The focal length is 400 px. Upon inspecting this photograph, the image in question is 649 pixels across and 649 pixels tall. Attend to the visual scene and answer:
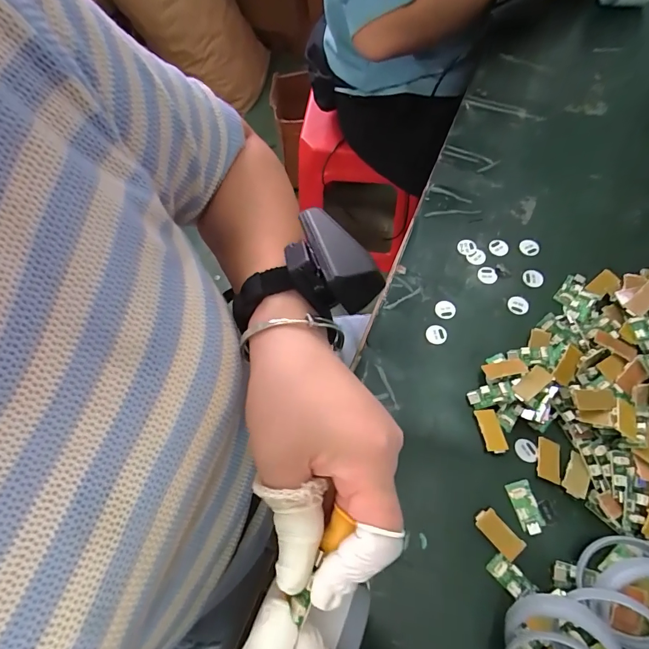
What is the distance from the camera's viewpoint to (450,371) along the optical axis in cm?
31.9

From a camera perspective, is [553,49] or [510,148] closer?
[510,148]

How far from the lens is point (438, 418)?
0.998ft

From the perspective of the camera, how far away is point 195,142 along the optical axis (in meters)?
0.252

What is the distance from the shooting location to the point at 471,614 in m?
0.253

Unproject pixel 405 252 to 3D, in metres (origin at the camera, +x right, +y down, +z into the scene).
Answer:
(0.076, -0.068, 0.374)

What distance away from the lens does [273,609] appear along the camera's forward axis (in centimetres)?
18.2

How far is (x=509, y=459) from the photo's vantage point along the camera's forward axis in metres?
0.283

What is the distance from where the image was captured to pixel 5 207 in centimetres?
15.2

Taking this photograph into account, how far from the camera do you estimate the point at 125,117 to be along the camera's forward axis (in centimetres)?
20.3

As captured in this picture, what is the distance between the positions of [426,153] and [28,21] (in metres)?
0.836

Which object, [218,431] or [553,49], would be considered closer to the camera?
[218,431]

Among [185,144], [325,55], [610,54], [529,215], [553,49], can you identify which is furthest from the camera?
[325,55]

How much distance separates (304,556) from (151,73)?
26.6cm

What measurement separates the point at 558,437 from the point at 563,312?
4.30 inches

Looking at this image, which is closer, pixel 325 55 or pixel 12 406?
pixel 12 406

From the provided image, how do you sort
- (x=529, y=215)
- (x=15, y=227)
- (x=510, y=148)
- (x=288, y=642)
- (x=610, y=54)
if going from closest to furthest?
(x=15, y=227) < (x=288, y=642) < (x=529, y=215) < (x=510, y=148) < (x=610, y=54)

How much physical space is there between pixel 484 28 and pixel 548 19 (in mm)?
95

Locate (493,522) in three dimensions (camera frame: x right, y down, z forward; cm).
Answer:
(11.4, 13.4, 26.9)

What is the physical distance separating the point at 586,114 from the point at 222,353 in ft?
1.692

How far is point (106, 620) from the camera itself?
6.59 inches

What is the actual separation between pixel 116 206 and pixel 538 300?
0.332 metres

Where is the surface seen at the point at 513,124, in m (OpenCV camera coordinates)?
(0.217, -0.230, 0.457)
